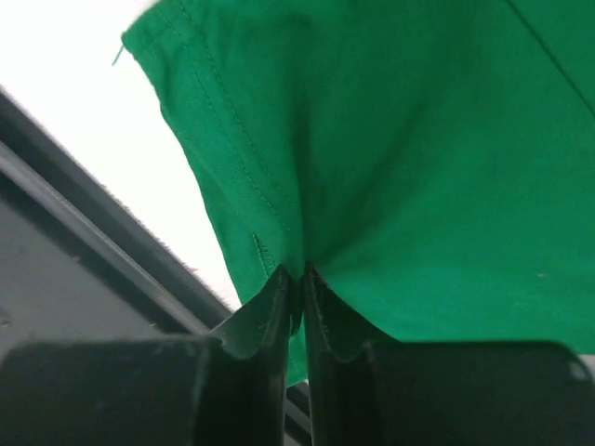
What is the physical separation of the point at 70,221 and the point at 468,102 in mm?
155

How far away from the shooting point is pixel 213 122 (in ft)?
0.378

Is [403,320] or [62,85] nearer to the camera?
[62,85]

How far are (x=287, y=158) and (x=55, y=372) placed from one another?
97mm

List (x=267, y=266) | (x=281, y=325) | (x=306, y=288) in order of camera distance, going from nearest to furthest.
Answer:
(x=281, y=325), (x=306, y=288), (x=267, y=266)

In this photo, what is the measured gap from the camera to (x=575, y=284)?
14.2cm

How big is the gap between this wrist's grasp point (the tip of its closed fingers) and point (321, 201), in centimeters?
3.6

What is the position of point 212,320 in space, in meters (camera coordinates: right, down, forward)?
(-0.042, 0.045, 0.175)

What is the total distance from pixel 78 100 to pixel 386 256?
0.120 meters

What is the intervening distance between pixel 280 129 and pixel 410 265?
0.073 metres

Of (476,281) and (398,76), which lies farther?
(476,281)

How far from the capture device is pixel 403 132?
4.54 inches

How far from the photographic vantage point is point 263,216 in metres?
0.129

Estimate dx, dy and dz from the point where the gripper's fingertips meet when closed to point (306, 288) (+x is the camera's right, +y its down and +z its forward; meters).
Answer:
(0.004, 0.001, -0.035)

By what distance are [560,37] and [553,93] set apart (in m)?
0.015

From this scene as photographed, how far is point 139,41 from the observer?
0.105 meters

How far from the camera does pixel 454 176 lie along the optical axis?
121 mm

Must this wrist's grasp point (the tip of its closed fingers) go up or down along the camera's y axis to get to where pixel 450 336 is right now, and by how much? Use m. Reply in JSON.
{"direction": "down", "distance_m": 0.032}

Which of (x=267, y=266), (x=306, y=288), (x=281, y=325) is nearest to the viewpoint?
(x=281, y=325)

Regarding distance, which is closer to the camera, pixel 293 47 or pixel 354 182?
pixel 293 47

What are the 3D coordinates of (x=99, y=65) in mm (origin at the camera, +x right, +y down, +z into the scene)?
(-61, -50, 111)

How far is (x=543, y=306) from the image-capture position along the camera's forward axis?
0.494 feet

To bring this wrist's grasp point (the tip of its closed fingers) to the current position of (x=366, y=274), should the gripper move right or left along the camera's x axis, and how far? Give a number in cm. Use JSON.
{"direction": "right", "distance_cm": 2.9}

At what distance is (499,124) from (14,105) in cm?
15.8

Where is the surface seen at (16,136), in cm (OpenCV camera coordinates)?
(-10.0, -3.3, 12.8)

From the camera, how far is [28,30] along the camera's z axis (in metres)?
0.107

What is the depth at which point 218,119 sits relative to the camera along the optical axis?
0.376ft
